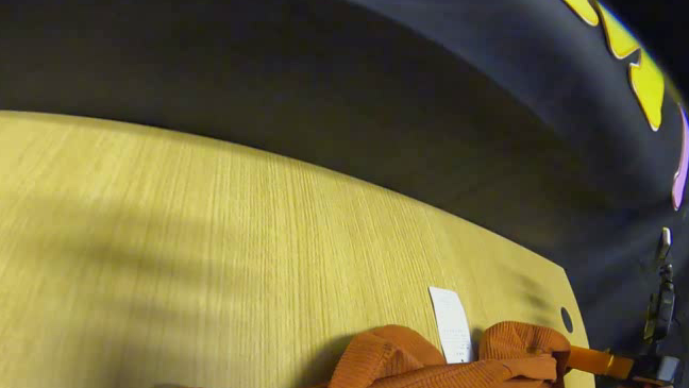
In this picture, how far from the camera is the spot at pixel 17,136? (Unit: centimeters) It's about 19.6 centimeters away.
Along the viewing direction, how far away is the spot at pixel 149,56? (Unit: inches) Estimated at 8.6 inches.
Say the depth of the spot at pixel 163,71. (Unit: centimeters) Around 23.5 centimeters.
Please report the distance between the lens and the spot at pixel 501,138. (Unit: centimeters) About 34.2 centimeters.
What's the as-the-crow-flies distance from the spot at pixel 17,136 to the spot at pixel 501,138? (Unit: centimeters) About 46.8 centimeters.
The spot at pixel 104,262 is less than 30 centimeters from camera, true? yep
